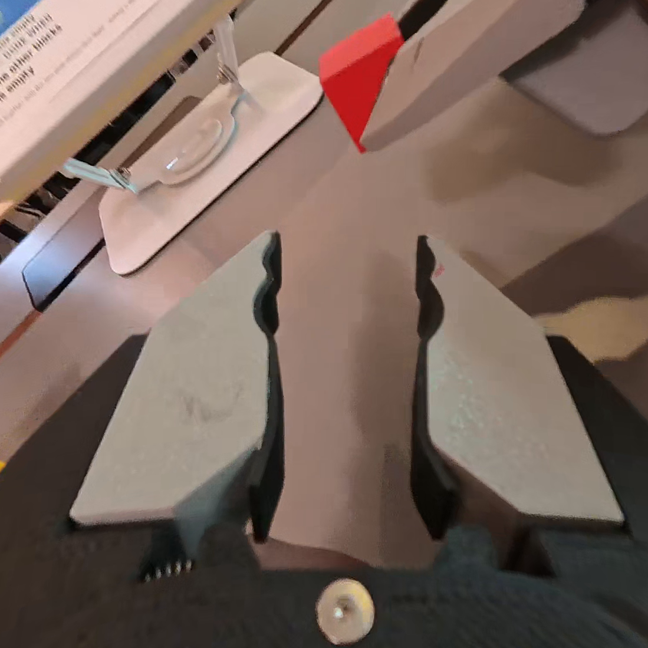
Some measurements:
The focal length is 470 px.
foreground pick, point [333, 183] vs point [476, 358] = Point [476, 358]
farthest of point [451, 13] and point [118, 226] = Point [118, 226]
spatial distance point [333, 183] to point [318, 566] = 20.9 cm
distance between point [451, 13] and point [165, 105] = 51.1 cm
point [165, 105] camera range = 53.4 cm
